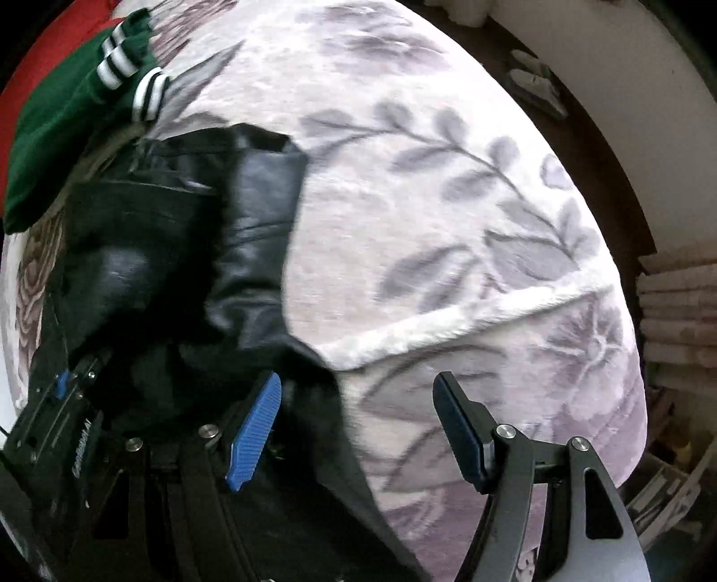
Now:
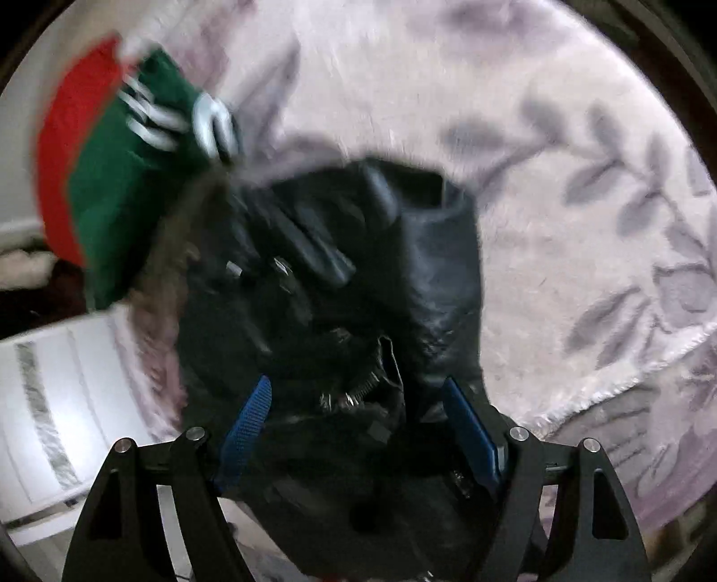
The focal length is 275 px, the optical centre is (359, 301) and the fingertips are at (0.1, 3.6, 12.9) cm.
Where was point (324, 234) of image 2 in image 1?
[189, 176]
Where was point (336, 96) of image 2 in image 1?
[243, 86]
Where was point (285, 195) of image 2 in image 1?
[174, 148]
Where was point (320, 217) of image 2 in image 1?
[191, 166]
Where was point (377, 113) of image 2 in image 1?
[265, 101]
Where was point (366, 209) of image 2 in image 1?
[224, 161]
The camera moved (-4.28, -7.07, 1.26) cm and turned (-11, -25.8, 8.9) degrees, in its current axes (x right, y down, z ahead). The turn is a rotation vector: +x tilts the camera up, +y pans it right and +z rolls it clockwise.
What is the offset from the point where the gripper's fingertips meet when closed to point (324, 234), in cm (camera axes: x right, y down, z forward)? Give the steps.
Same point in image 1: (189, 176)
Lens distortion: too large to triangulate
Depth by eye ≈ 17.9 cm
Right of the camera ≈ -2.4 cm
Down from the camera ≈ -4.5 cm
Offset = (right, down, depth) - fingertips = (-2.4, -4.5, 17.9) - (0.1, 3.6, 12.9) = (-2.5, -8.1, 5.0) cm
Between the fingers? no
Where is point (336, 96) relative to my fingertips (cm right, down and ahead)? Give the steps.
Same point in image 1: (243, 86)
Lens distortion: too large to triangulate
Depth by eye ≈ 16.6 cm
Right of the camera ≈ -1.8 cm
Down from the camera ≈ -15.7 cm
Offset = (right, down, depth) - fingertips = (-1.8, -15.7, 16.6) - (0.1, 3.6, 12.9) = (-1.9, -19.3, 3.7) cm
Between the fingers? no
